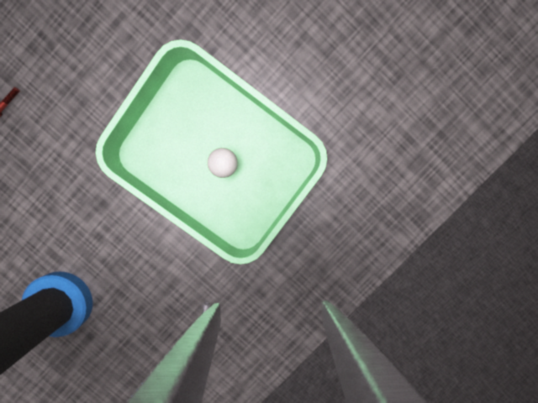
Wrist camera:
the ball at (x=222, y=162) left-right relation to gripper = left
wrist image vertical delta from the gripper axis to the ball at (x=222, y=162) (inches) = up: 3.5
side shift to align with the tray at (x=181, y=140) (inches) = left: 4.7
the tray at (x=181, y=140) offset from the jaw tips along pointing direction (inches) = 10.2
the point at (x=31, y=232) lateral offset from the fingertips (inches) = left: 13.2
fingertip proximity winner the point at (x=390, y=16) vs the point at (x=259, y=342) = point at (x=259, y=342)
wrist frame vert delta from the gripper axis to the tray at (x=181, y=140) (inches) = up: 4.7
